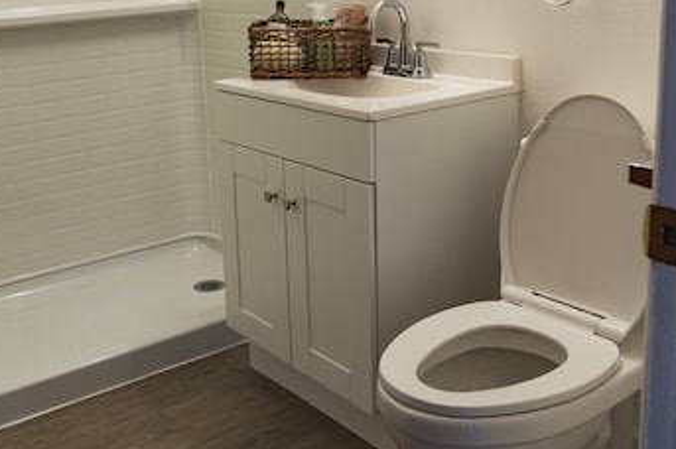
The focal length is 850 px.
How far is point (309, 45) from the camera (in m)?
2.31
